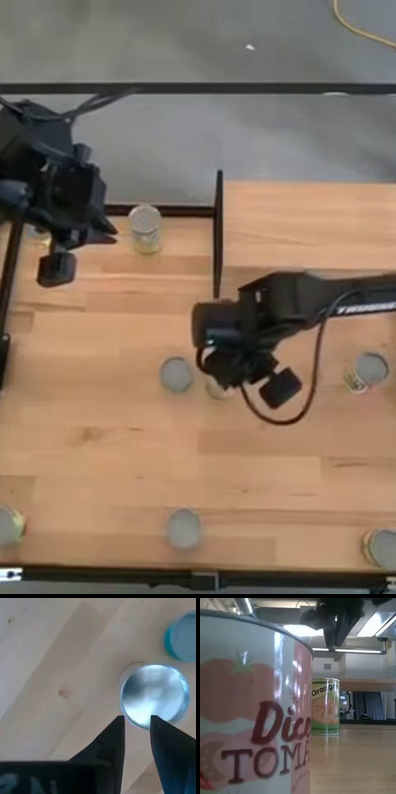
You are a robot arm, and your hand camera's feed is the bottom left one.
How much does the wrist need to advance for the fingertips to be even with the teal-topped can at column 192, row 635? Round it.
0.15 m.
